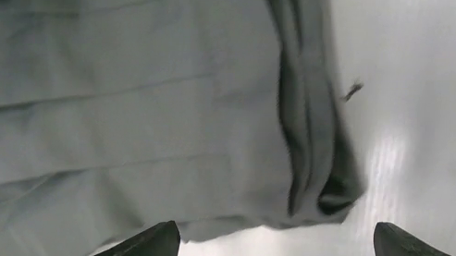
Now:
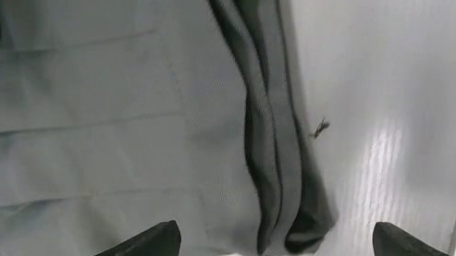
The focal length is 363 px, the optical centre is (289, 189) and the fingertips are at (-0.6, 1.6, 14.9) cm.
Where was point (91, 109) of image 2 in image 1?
[116, 75]
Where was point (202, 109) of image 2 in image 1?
[233, 69]
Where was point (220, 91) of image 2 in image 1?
[253, 49]
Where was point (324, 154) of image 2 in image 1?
[354, 118]
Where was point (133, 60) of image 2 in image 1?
[164, 21]
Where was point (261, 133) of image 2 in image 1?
[293, 93]
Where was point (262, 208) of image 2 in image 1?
[293, 169]
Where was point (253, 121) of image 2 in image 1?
[286, 80]
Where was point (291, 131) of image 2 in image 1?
[324, 92]
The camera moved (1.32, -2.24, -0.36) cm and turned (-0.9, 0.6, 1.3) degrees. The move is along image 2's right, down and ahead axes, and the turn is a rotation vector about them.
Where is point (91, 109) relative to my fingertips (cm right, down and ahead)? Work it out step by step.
Same point in image 1: (116, 75)
Lens distortion: small
Without the rotation = (116, 75) rotated by (0.9, -0.6, -1.3) degrees = (108, 72)
Disparity in y = 72 − 109 = -37 px
Pixels from centre = 72 − 189 = -117 px
Depth = (focal length × move down − pixels from centre × move ahead) ÷ disparity = (363 × (-2.24) − (-117) × (-0.36)) ÷ (-37) = (-813.12 − 42.12) ÷ (-37) = -855.24 ÷ (-37) = 23.1 cm
Right of the camera ≈ -12.8 cm
Down from the camera ≈ -5.1 cm
Offset = (right, down, depth) − fingertips = (-12.8, -5.1, 23.1) − (-0.6, 1.6, 14.9) = (-12.2, -6.7, 8.2) cm
Between the fingers? no
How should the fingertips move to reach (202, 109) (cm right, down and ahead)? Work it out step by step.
Same point in image 1: (233, 69)
Lens distortion: small
Without the rotation = (233, 69) rotated by (0.9, -0.6, -1.3) degrees = (226, 64)
Disparity in y = 64 − 109 = -45 px
Pixels from centre = 64 − 189 = -125 px
Depth = (focal length × move down − pixels from centre × move ahead) ÷ disparity = (363 × (-2.24) − (-125) × (-0.36)) ÷ (-45) = (-813.12 − 45) ÷ (-45) = -858.12 ÷ (-45) = 19.1 cm
Right of the camera = (x − centre x) × depth ÷ focal length = (202 − 289) × 19.1 ÷ 363 = -4.6 cm
Down from the camera = (y − centre y) × depth ÷ focal length = (109 − 189) × 19.1 ÷ 363 = -4.2 cm
Offset = (right, down, depth) − fingertips = (-4.6, -4.2, 19.1) − (-0.6, 1.6, 14.9) = (-4.0, -5.8, 4.2) cm
Between the fingers? no
